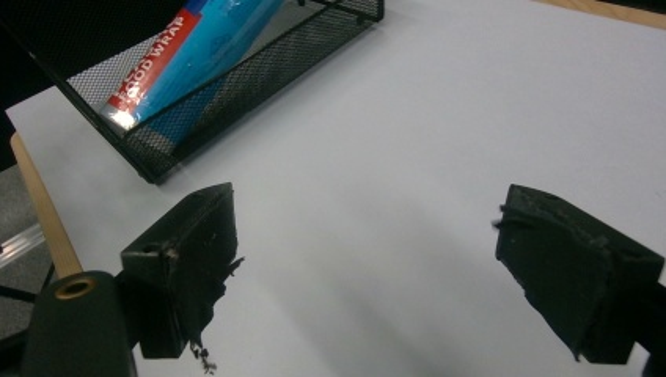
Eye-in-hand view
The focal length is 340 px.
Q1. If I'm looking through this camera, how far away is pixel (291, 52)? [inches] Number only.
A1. 12.5

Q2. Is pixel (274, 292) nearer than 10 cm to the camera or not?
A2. No.

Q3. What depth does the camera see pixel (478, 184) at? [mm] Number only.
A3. 249

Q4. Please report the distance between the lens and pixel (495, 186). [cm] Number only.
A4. 24.6

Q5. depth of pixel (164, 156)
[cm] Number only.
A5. 28.7

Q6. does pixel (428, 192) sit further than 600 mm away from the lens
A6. No.

